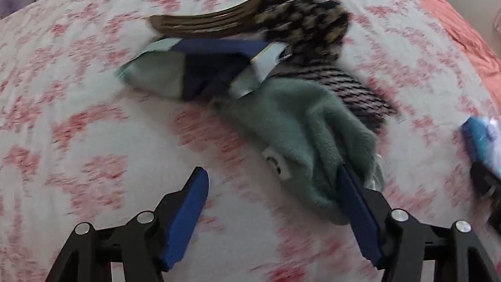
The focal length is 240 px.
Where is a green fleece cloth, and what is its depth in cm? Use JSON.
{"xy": [305, 130], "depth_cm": 12.1}
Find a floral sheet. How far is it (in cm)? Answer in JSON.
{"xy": [93, 135], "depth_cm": 12.6}
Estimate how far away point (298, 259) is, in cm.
10.3
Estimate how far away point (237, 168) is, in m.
0.129
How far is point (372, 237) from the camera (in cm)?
7.0
